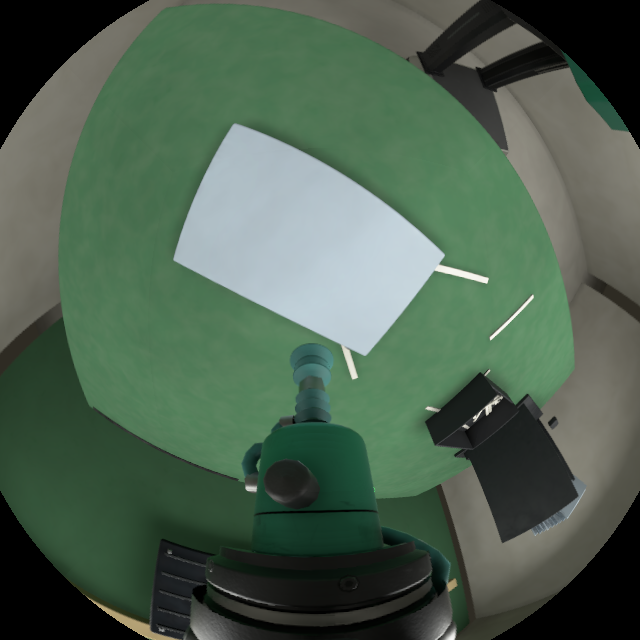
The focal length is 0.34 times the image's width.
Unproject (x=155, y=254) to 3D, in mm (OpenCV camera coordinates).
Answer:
(-280, -111, 287)

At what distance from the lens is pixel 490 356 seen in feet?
1.441

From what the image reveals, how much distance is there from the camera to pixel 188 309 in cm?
34.1

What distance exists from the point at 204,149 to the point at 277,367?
400mm

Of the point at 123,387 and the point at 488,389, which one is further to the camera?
the point at 123,387

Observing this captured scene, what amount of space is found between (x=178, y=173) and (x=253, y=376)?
396mm

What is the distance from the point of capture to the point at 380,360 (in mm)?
415

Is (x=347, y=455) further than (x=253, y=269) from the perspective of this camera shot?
No

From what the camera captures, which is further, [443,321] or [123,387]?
[123,387]

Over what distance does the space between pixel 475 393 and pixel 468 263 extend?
0.347 m

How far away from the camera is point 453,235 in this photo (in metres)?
0.296

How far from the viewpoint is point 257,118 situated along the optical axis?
20.2cm

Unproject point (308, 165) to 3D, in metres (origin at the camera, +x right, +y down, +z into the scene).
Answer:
(-0.014, -0.192, 0.225)

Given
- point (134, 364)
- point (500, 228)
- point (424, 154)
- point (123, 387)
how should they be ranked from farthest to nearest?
point (123, 387) > point (134, 364) > point (500, 228) > point (424, 154)

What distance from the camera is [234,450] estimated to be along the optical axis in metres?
0.594

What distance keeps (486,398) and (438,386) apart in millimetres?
138

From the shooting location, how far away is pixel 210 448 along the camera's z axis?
59.6 centimetres

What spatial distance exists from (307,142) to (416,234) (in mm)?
199

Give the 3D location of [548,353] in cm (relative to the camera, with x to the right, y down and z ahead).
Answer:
(83.1, 12.2, 47.5)

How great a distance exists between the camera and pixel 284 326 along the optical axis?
1.204 ft

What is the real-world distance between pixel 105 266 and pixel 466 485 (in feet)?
10.477

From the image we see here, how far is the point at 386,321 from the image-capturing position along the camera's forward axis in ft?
1.121

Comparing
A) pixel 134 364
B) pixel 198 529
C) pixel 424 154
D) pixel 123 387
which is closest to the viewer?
pixel 424 154
